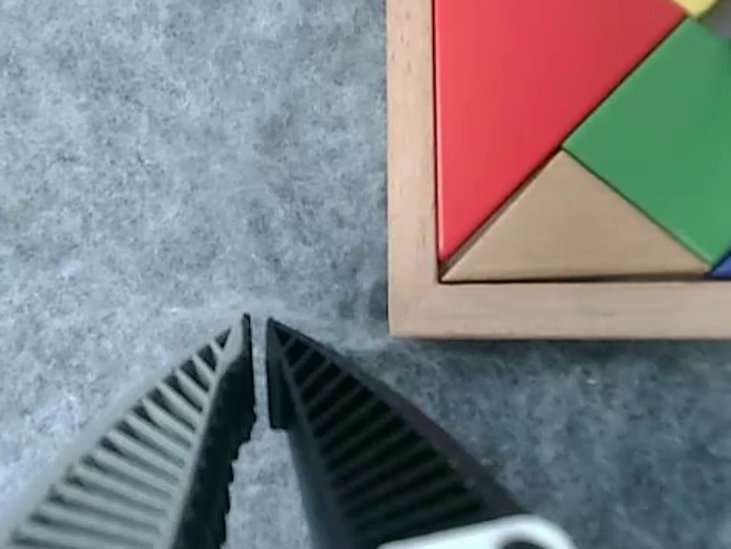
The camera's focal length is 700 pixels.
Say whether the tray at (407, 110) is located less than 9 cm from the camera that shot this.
nope
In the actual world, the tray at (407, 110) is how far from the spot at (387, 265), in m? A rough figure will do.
0.03 m
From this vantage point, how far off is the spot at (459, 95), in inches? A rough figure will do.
6 in
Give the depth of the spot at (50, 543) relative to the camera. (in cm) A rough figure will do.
8 cm
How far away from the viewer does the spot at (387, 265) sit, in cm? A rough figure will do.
15 cm
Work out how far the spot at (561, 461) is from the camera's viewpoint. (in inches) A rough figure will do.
5 in
